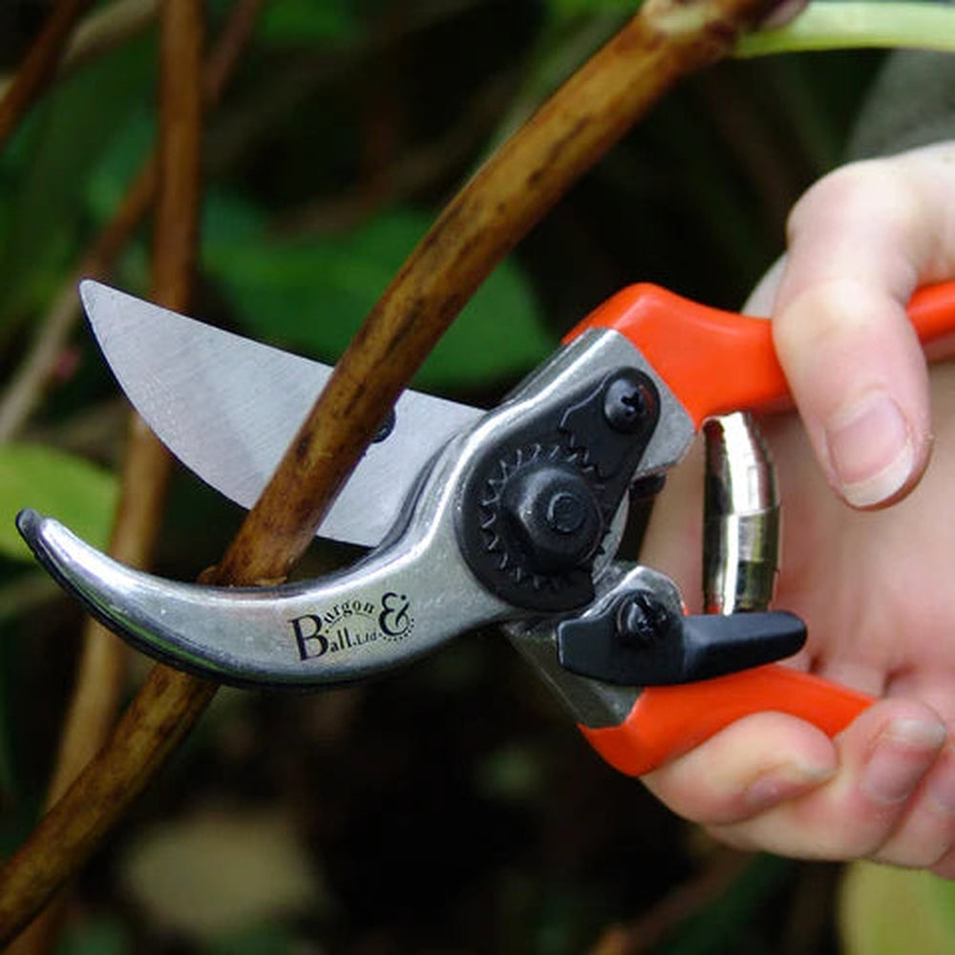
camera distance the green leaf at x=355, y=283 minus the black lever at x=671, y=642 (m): 0.183
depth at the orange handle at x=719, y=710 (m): 0.424
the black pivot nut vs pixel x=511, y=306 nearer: black pivot nut
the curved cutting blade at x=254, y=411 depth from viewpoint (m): 0.393
